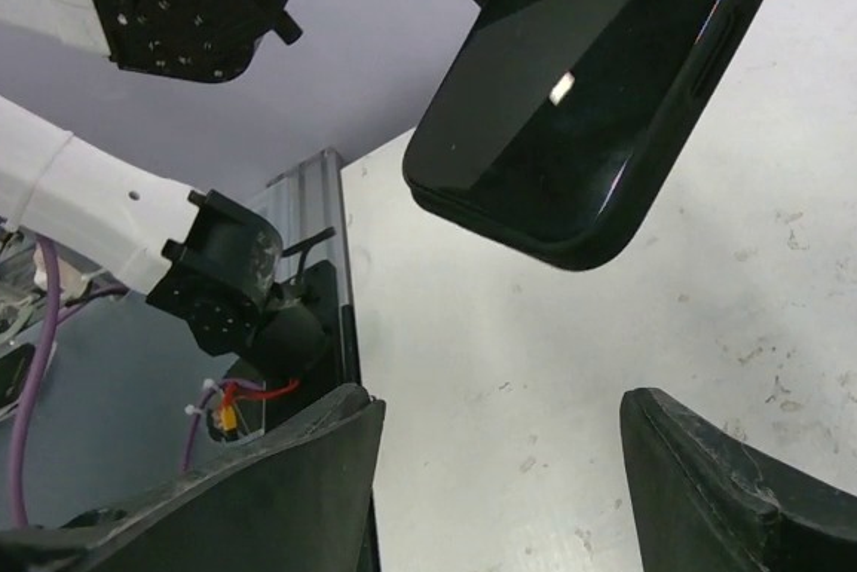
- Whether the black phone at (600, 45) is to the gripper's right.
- yes
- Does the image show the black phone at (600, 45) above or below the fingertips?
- above
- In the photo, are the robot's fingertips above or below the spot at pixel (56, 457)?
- above
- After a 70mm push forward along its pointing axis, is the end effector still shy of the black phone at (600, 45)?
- no
